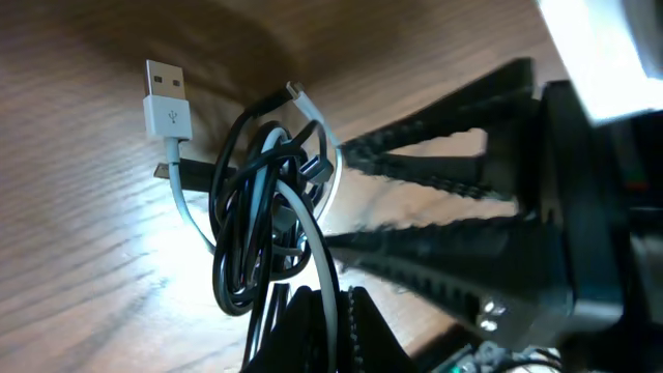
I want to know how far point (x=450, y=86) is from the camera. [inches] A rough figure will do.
9

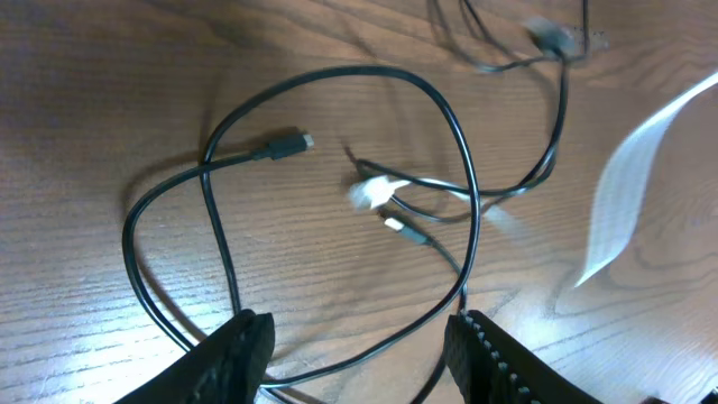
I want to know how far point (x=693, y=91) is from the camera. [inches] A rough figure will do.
19

